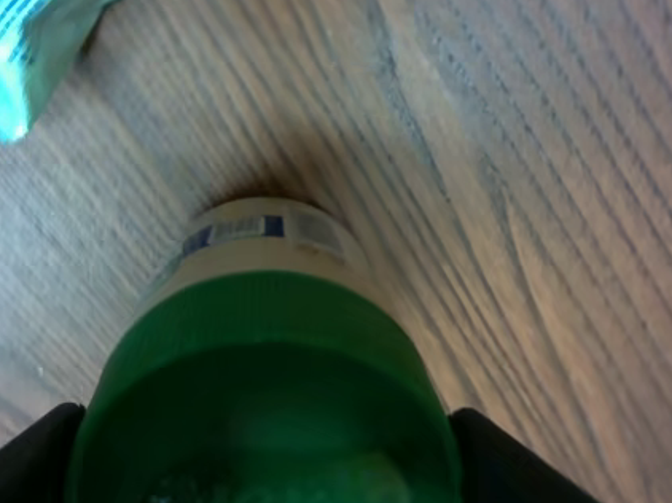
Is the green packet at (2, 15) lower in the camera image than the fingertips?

no

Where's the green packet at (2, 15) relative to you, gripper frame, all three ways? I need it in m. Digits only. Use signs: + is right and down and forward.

[-0.058, -0.070, +0.044]

